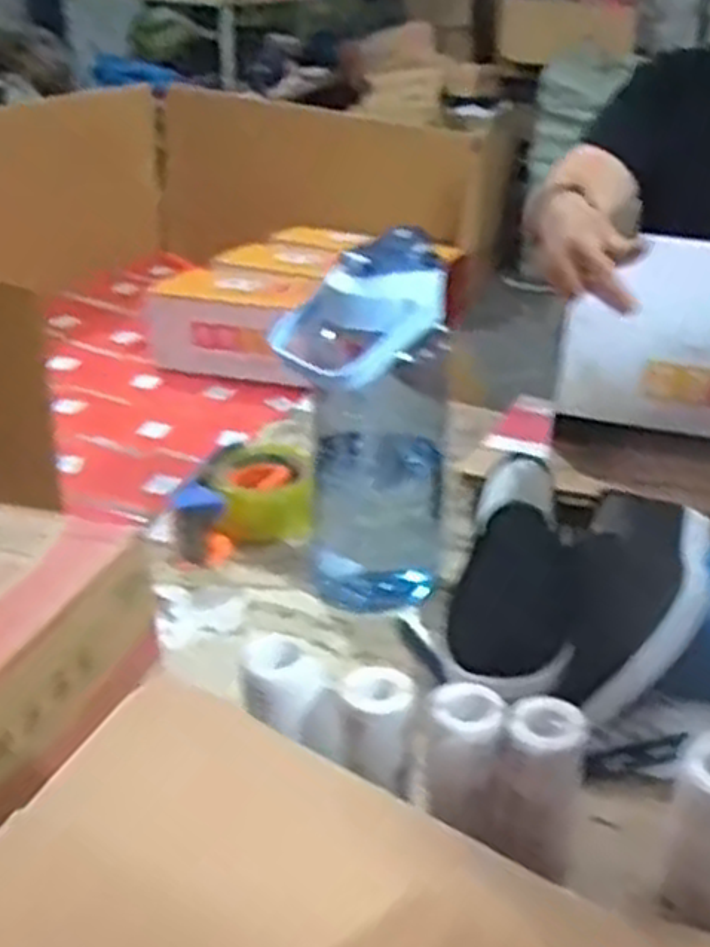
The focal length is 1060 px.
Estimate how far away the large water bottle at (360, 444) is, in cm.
80.9
